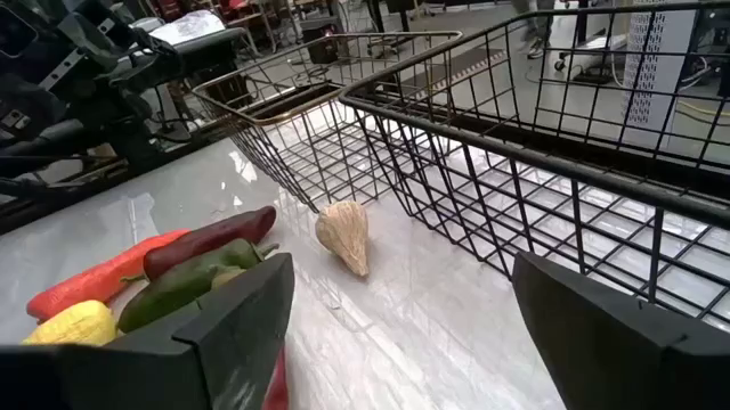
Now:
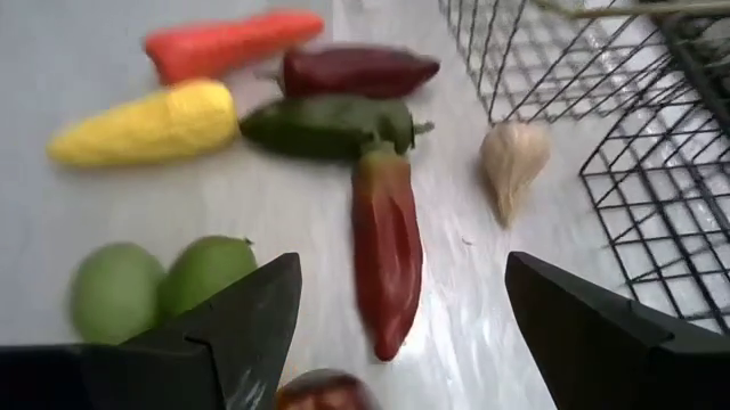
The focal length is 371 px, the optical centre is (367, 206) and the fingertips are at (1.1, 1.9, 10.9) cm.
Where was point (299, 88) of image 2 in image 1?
[162, 274]
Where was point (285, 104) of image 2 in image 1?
[147, 285]
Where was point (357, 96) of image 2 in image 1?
[205, 252]
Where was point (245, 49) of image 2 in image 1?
[119, 274]
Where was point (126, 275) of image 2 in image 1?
out of view
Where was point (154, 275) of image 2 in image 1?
out of view
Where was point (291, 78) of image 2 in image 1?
[153, 270]
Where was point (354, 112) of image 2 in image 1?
[202, 263]
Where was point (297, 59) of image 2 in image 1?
[152, 255]
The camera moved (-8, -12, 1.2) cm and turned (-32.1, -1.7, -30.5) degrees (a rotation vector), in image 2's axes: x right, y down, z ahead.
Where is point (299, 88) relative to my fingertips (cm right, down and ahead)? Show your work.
Match in image 1: (162, 274)
Lens distortion: small
With the camera's turn undone = (162, 274) rotated by (32.1, 1.7, 30.5) degrees = (200, -62)
Shift in y = -62 - 88 = -150 px
Pixels from centre = -62 - 206 = -268 px
Depth = (focal length × move down - pixels from centre × move ahead) / shift = (371 × (-12) - (-268) × 1.2) / (-150) = (-4452 - (-321.6)) / (-150) = -4130.4 / (-150) = 27.5 cm
Right of the camera = (x - centre x) × depth / focal length = (299 - 367) × 27.5 / 371 = -5.0 cm
Down from the camera = (y - centre y) × depth / focal length = (88 - 206) × 27.5 / 371 = -8.7 cm
From the fingertips = (right, down, depth) - fingertips = (-5.0, -8.7, 27.5) - (1.1, 1.9, 10.9) = (-6.1, -10.6, 16.6) cm
Between the fingers? no
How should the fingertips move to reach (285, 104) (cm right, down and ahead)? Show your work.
Match in image 1: (147, 285)
Lens distortion: small
With the camera's turn undone = (147, 285) rotated by (32.1, 1.7, 30.5) degrees = (182, -59)
Shift in y = -59 - 104 = -163 px
Pixels from centre = -59 - 206 = -265 px
Depth = (focal length × move down - pixels from centre × move ahead) / shift = (371 × (-12) - (-265) × 1.2) / (-163) = (-4452 - (-318)) / (-163) = -4134 / (-163) = 25.4 cm
Right of the camera = (x - centre x) × depth / focal length = (285 - 367) × 25.4 / 371 = -5.6 cm
Down from the camera = (y - centre y) × depth / focal length = (104 - 206) × 25.4 / 371 = -7.0 cm
From the fingertips = (right, down, depth) - fingertips = (-5.6, -7.0, 25.4) - (1.1, 1.9, 10.9) = (-6.7, -8.9, 14.5) cm
Between the fingers? no
